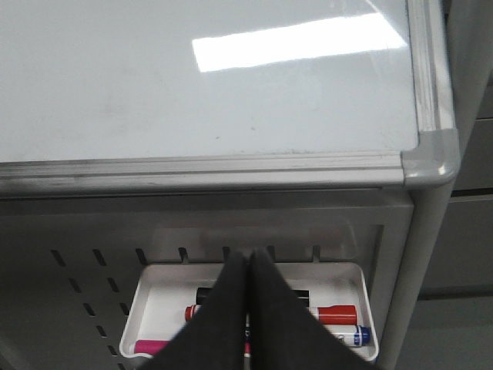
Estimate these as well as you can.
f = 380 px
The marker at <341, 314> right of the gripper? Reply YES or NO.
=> YES
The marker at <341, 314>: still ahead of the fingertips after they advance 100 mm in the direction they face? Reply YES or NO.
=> YES
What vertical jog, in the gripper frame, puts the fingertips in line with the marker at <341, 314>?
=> 152 mm down
